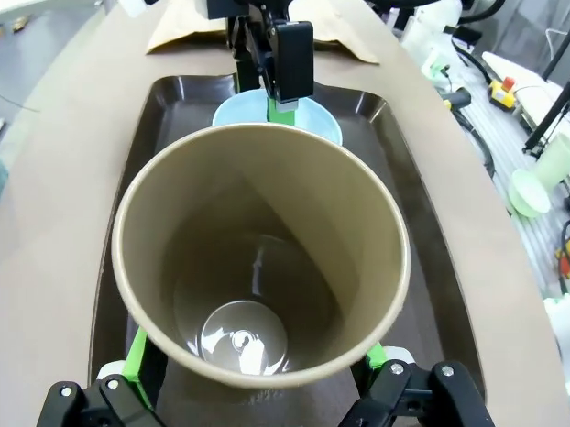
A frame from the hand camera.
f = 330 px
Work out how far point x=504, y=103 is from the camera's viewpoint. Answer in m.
approximately 0.830 metres
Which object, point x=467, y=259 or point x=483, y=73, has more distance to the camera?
point x=483, y=73
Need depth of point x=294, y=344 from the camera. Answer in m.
approximately 0.209 metres
